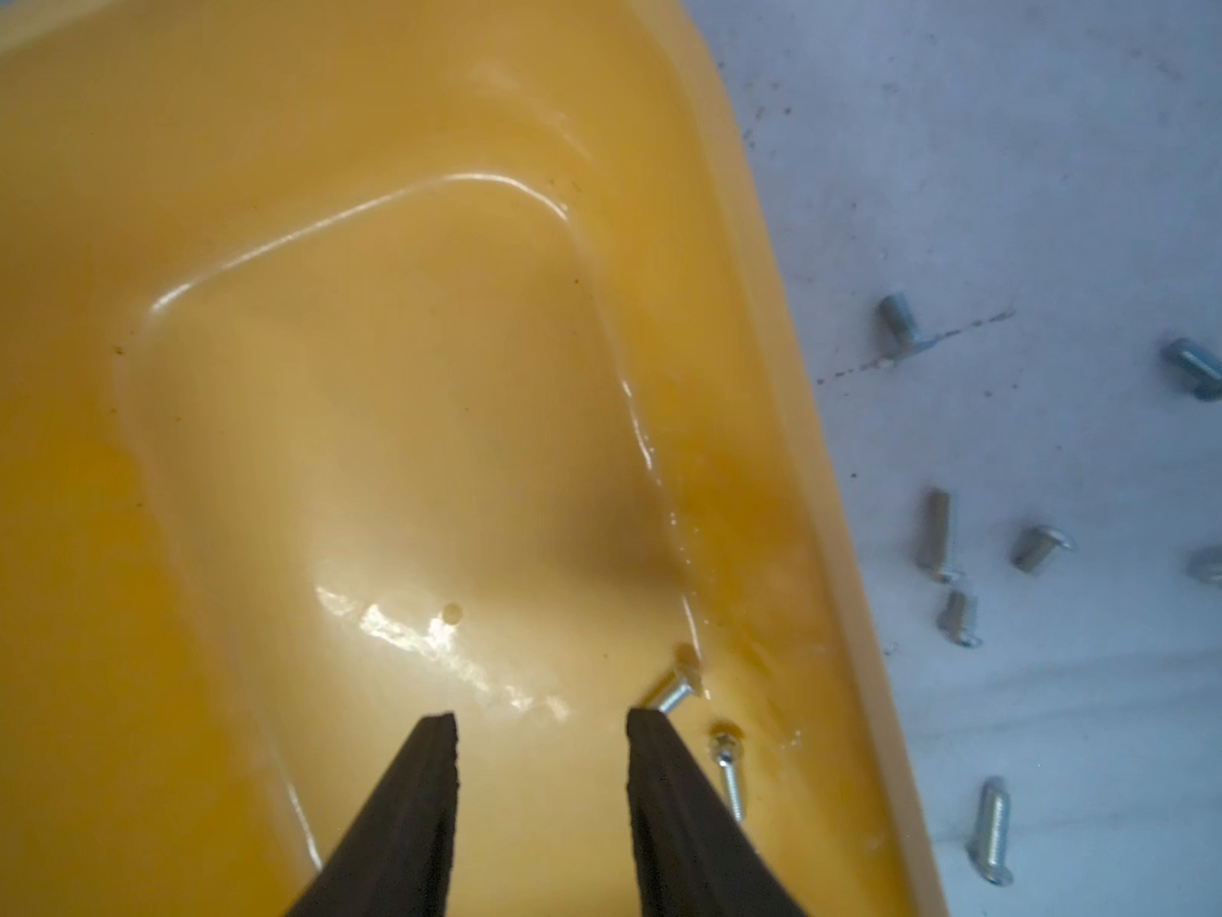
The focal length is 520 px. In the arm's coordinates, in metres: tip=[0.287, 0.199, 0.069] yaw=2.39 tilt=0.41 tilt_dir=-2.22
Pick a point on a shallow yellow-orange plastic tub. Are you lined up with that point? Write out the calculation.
Shallow yellow-orange plastic tub: at (313, 409)
Where the gripper would land: (547, 627)
Offset right in the image ≈ -0.067 m
Offset up in the image ≈ 0.058 m
Image right, in the arm's axes = (cos(yaw), sin(yaw)) = (cos(2.39), sin(2.39)) = (-0.731, 0.683)
Image up, in the arm's axes = (-sin(yaw), cos(yaw)) = (-0.683, -0.731)
Move = offset right × image right + offset up × image up = -0.067 × (-0.731, 0.683) + 0.058 × (-0.683, -0.731) = (0.009, -0.088) m
Target = tip + move = (0.287, 0.199) + (0.009, -0.088) = (0.296, 0.111) m
Distance to move = √(0.009² + (-0.088)²) = 0.088 m
Lined up (within 0.02 m)? 0.088 ≥ 0.02, so no
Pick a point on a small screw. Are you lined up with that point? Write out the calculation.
Small screw: at (990, 832)
Where the gripper would land: (547, 627)
Offset right in the image ≈ 0.130 m
Offset up in the image ≈ -0.055 m
Image right, in the arm's axes = (cos(yaw), sin(yaw)) = (cos(2.39), sin(2.39)) = (-0.731, 0.683)
Image up, in the arm's axes = (-sin(yaw), cos(yaw)) = (-0.683, -0.731)
Move = offset right × image right + offset up × image up = 0.130 × (-0.731, 0.683) + (-0.055) × (-0.683, -0.731) = (-0.057, 0.129) m
Target = tip + move = (0.287, 0.199) + (-0.057, 0.129) = (0.230, 0.328) m
Distance to move = √((-0.057)² + 0.129²) = 0.141 m
Lined up (within 0.02 m)? 0.141 ≥ 0.02, so no
